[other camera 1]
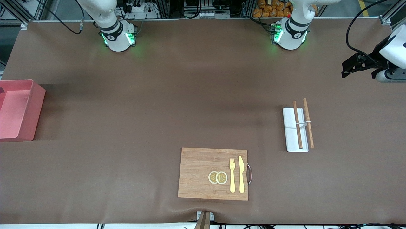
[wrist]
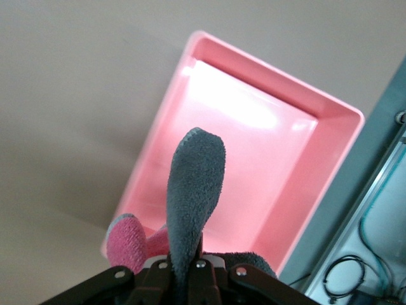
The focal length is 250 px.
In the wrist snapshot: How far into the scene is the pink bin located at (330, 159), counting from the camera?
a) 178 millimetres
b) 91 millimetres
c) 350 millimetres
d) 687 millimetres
c
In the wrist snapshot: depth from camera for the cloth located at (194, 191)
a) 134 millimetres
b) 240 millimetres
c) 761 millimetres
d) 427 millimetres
a
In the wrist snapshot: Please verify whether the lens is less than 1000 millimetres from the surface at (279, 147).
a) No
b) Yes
b
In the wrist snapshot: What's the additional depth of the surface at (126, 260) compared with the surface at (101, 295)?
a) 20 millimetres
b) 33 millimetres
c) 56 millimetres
c
